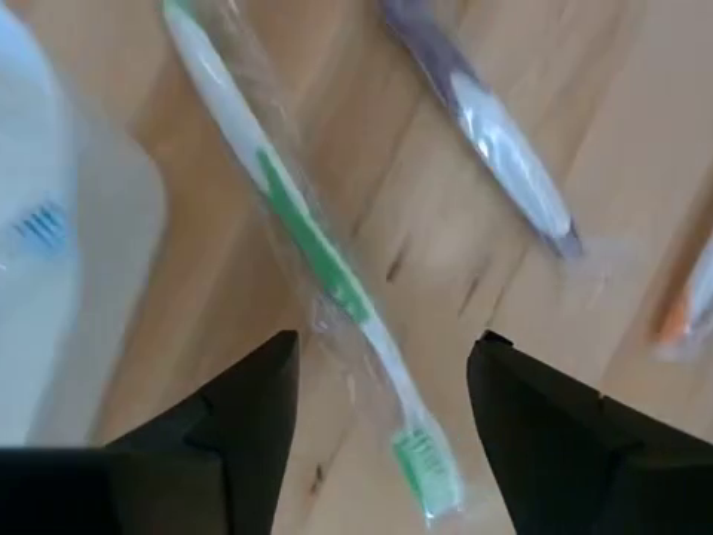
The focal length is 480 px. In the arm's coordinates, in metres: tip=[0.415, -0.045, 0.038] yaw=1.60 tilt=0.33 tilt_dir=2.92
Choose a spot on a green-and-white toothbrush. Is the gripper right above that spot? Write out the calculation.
Green-and-white toothbrush: at (308, 254)
Where the gripper would land: (360, 323)
Error right in the image ≈ -0.017 m
Error up in the image ≈ 0.022 m
Image right, in the arm's axes = (cos(yaw), sin(yaw)) = (cos(1.60), sin(1.60)) = (-0.029, 1.000)
Image up, in the arm's axes = (-sin(yaw), cos(yaw)) = (-1.000, -0.029)
Move = error right · image right + error up · image up = -0.017 · (-0.029, 1.000) + 0.022 · (-1.000, -0.029) = (-0.022, -0.018) m
Target = tip + move = (0.415, -0.045) + (-0.022, -0.018) = (0.393, -0.063) m
Length of the move = √((-0.022)² + (-0.018)²) = 0.028 m
Lined up (within 0.02 m)? 0.028 ≥ 0.02, so no
